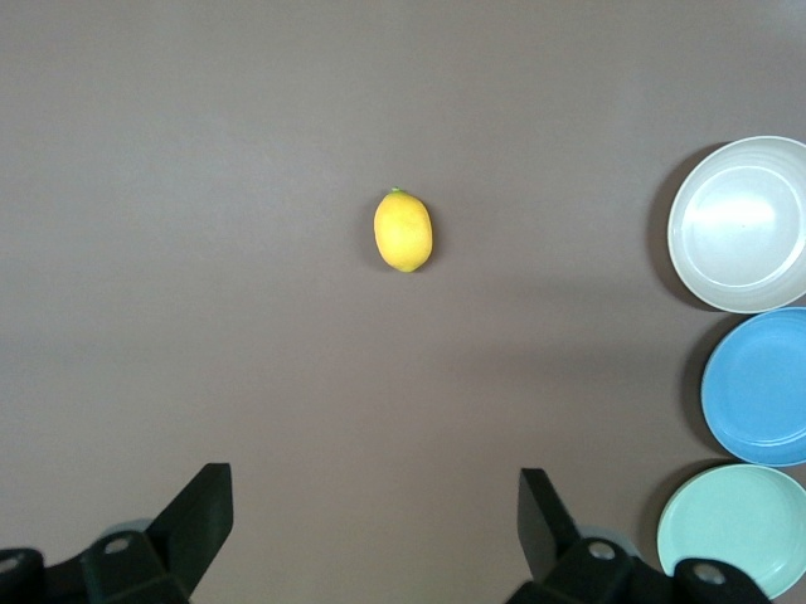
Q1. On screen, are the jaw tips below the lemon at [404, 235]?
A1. Yep.

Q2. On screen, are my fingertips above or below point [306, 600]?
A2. Above.

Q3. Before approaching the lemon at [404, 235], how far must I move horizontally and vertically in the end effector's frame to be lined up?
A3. 0.7 cm to the right, 10.6 cm up.

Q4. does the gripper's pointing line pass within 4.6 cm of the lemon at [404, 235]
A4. Nope.

